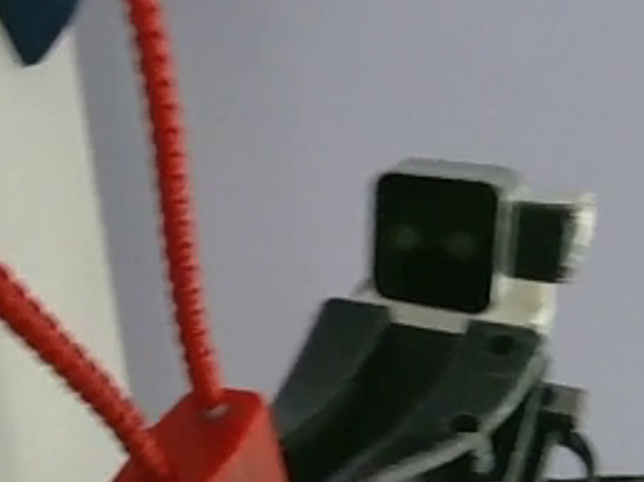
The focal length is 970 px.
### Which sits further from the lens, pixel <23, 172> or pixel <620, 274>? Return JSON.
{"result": "pixel <620, 274>"}

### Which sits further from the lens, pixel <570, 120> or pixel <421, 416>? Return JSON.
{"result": "pixel <570, 120>"}

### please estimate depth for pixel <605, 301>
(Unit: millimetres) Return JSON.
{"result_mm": 765}

